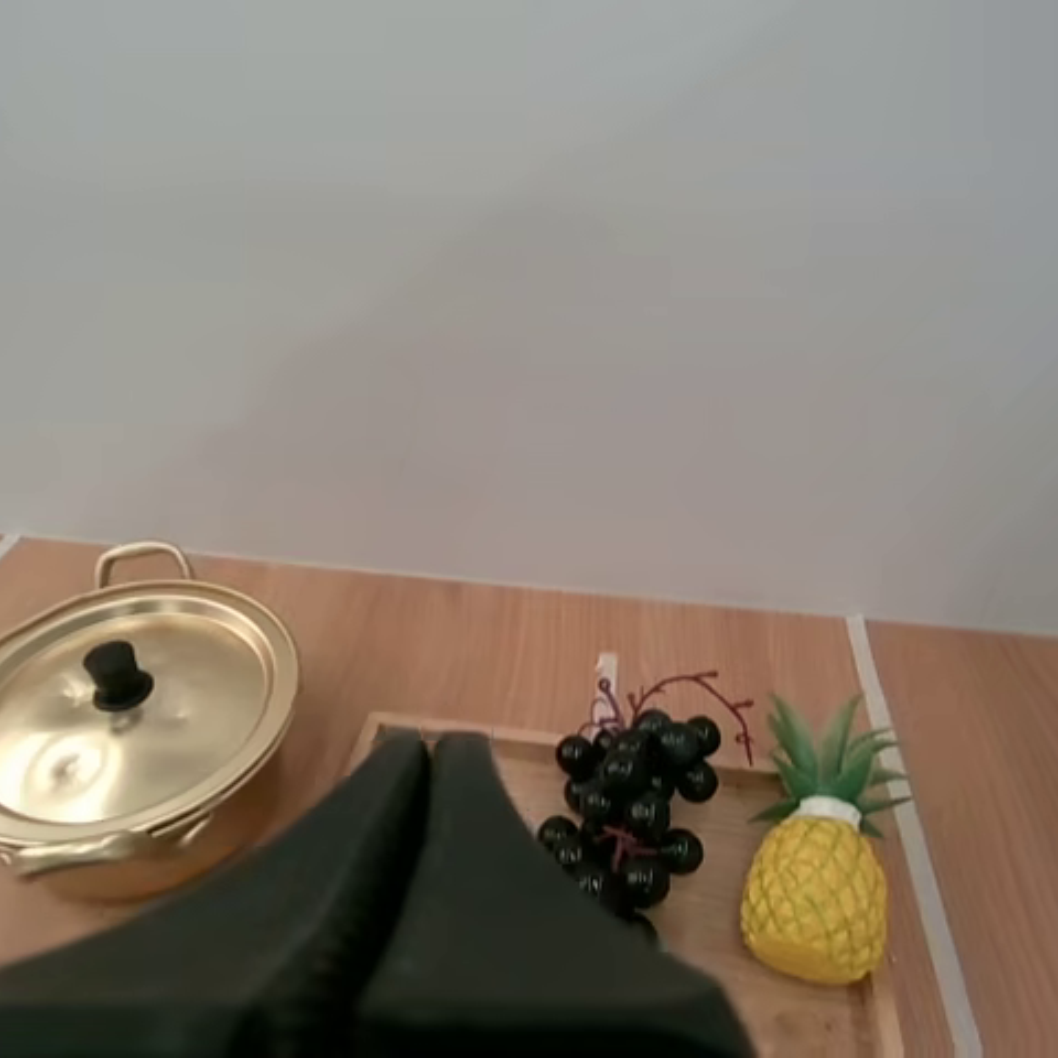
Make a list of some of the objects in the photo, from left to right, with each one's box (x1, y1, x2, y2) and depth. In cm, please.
wooden tray: [348, 714, 904, 1058], 39.6 cm
black grape bunch: [538, 710, 721, 943], 38.8 cm
yellow toy pineapple: [741, 694, 908, 985], 34.7 cm

